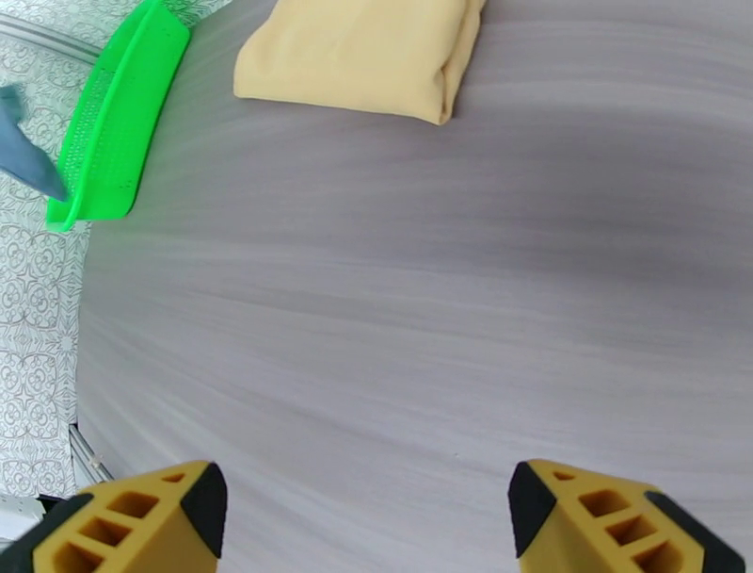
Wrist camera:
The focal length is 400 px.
Prompt: What advance is still needed to bring the fingertips level with the mustard-yellow cloth at <380, 57>? Tell me briefly.
Response: It's 19.4 centimeters.

Prompt: Does pointing the jaws straight at the mustard-yellow cloth at <380, 57> require an upward or a downward shift in the gripper camera image? Tell me briefly.
Response: Up from the camera's view.

